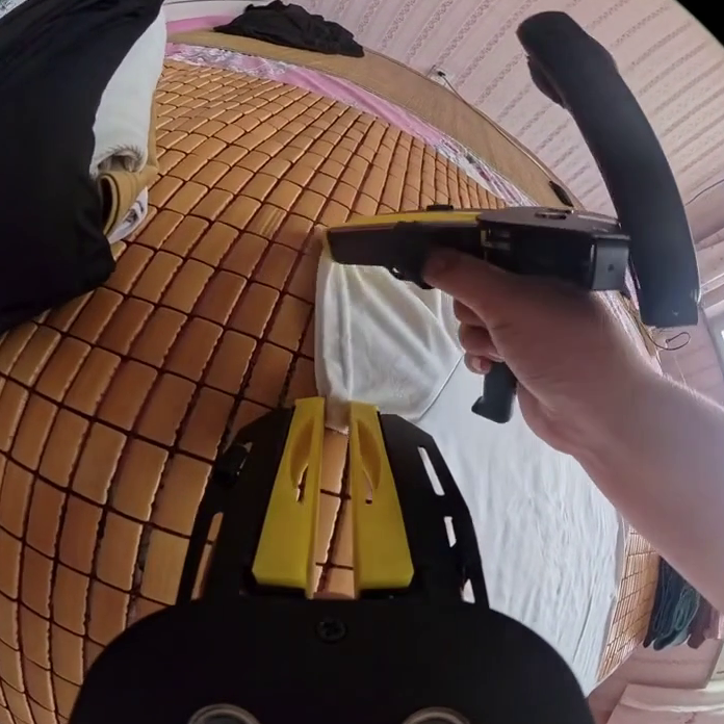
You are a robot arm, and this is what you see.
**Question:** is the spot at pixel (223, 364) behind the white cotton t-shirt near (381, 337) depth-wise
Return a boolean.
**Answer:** false

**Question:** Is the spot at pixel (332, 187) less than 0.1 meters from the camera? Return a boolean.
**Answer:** false

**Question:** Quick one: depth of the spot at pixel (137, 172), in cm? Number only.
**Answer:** 13.4

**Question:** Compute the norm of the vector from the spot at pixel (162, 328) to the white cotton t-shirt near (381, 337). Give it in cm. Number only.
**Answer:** 14.4

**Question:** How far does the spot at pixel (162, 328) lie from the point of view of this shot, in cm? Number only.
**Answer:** 14.8

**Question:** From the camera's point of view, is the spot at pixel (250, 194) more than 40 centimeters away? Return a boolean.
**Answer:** false

